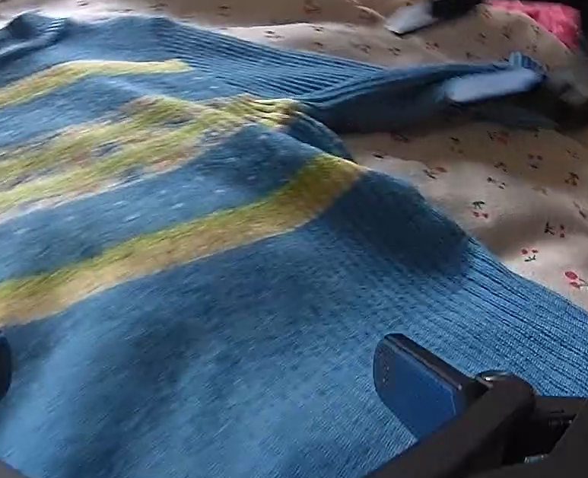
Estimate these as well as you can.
Measured from the camera, the bed seen at x=532, y=195 is 31.4 centimetres away.
The range from the camera to the surface at x=572, y=143 is 37.1 centimetres.
The small blue sweater seen at x=68, y=211 is at a depth of 23.6 centimetres.
The range from the camera to the surface at x=286, y=90 is 34.9 centimetres.
The surface at x=429, y=416 has a depth from the camera of 11.8 centimetres.
Measured from the camera, the surface at x=56, y=323 is 19.2 centimetres away.
Along the optical axis, the surface at x=350, y=48 lies beyond the surface at x=500, y=387 by 34.3 centimetres.
